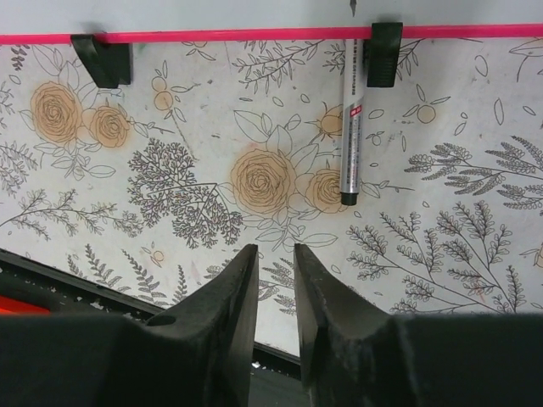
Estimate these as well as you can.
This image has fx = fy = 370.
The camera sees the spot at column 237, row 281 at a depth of 10.0 cm.
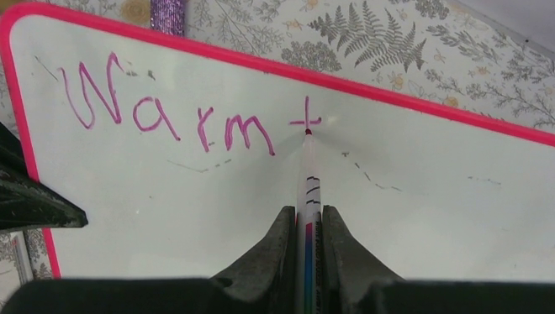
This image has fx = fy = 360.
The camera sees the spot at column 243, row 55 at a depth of 17.5 cm.
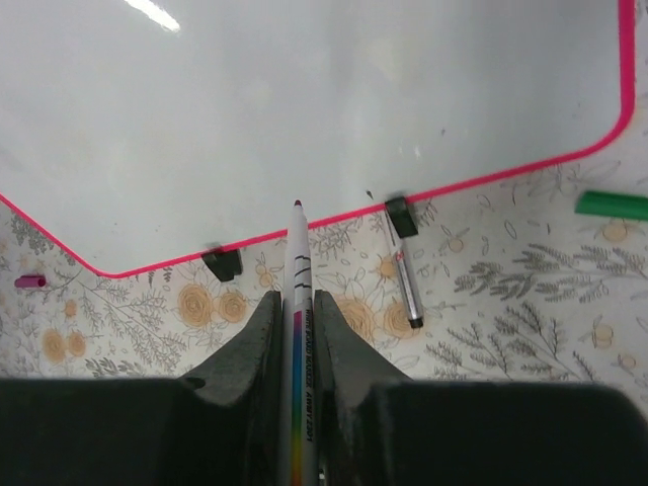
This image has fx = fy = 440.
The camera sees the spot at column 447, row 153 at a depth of 25.6 cm.
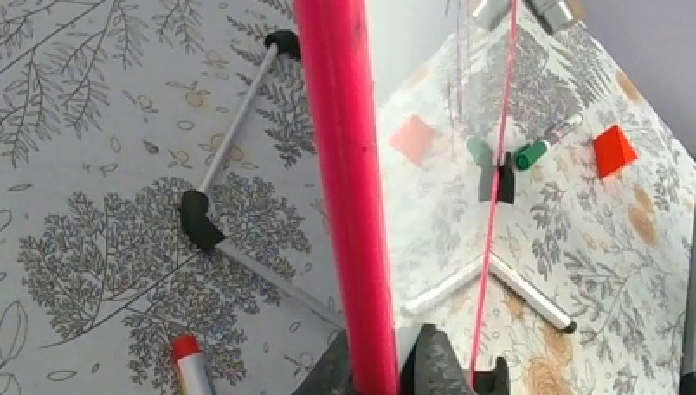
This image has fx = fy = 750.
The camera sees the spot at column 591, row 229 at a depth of 54.4 cm.
